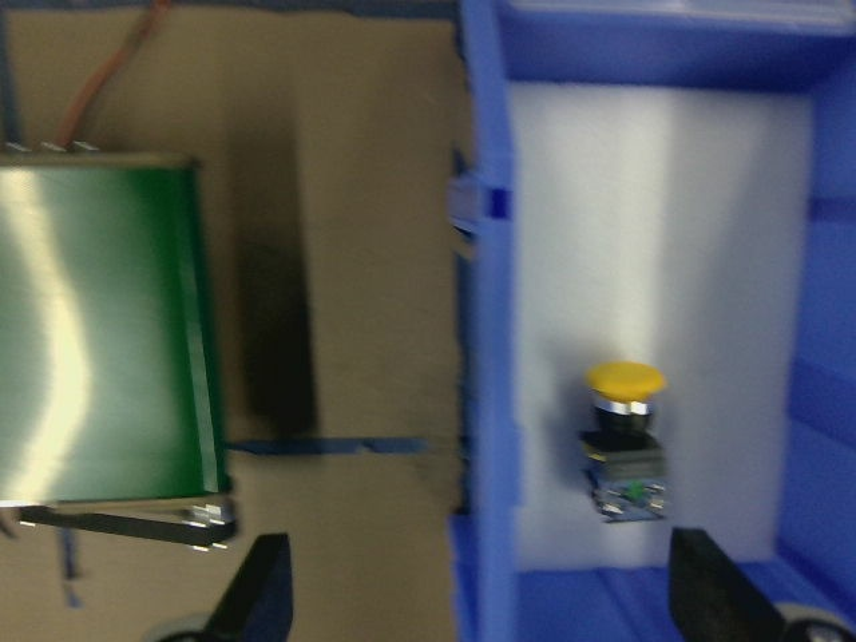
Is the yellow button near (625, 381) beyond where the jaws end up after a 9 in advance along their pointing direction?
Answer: No.
